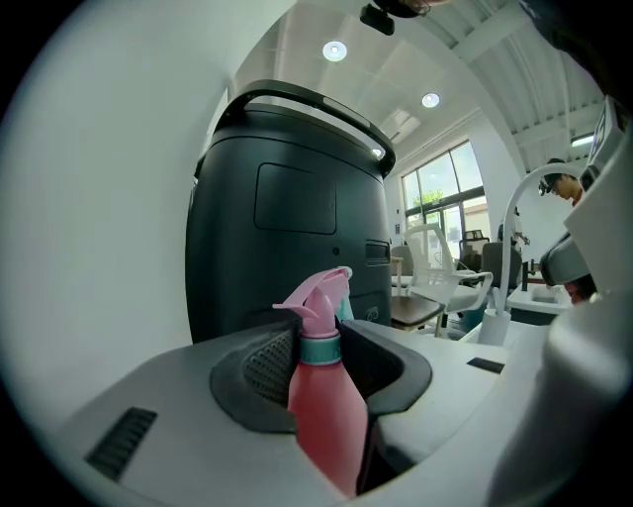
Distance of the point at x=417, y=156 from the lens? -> Roughly 459.9 centimeters
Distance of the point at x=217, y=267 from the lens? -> Roughly 20.9 centimeters
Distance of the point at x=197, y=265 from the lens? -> Roughly 20.8 centimeters
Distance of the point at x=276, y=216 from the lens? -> Roughly 24.4 centimeters
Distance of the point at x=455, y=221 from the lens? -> Roughly 400.1 centimeters
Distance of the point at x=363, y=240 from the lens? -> Roughly 33.9 centimeters
